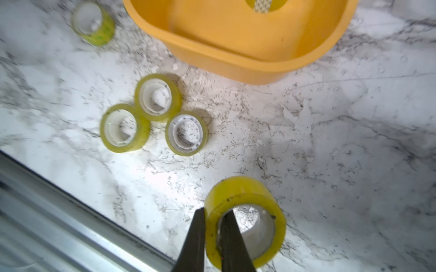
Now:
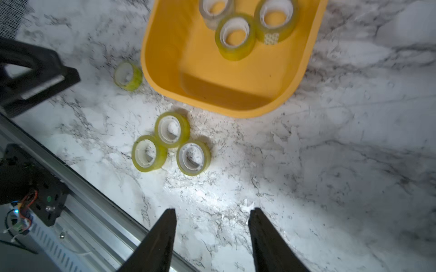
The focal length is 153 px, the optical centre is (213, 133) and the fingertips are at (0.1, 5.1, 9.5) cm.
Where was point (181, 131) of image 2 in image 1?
[172, 100]
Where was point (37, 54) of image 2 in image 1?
out of view
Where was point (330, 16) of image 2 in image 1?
out of view
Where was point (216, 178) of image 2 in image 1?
[214, 159]
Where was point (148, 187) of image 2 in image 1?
[123, 173]
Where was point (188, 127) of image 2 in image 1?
[179, 97]
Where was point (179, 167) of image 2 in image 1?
[169, 145]
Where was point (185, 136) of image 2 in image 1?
[176, 108]
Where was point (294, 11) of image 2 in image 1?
out of view
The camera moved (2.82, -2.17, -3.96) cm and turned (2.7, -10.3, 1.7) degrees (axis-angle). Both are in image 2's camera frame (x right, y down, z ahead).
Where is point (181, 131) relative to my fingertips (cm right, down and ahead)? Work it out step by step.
Same point in image 1: (172, 100)
Lens distortion: small
With the camera's turn undone = (172, 100) rotated by (-2.7, 10.3, -1.7) degrees = (200, 109)
Shift in y = 109 - 131 = -22 px
Pixels from centre = 109 - 133 = -24 px
Depth = (focal length · move down - pixels from centre · move ahead) / shift = (153 · (-2.17) - (-24) · (-3.96)) / (-22) = (-332.01 - 95.04) / (-22) = -427.05 / (-22) = 19.4 cm
Right of the camera = (x - centre x) · depth / focal length = (181 - 213) · 19.4 / 153 = -4.1 cm
Down from the camera = (y - centre y) · depth / focal length = (131 - 133) · 19.4 / 153 = -0.3 cm
From the fingertips = (right, down, depth) - fingertips = (-4.1, -0.3, 19.4) - (0.1, 5.1, 9.5) = (-4.2, -5.4, 9.9) cm
Between the fingers? no
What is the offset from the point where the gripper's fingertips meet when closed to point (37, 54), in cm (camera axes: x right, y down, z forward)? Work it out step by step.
Same point in image 1: out of view, so can't triangulate
Depth by eye ≈ 10.4 cm
Right of the camera ≈ -12.0 cm
Down from the camera ≈ -5.0 cm
From the fingertips = (right, down, depth) - fingertips = (-12.0, -5.0, 10.4) - (0.1, 5.1, 9.5) = (-12.1, -10.1, 0.9) cm
Between the fingers? no
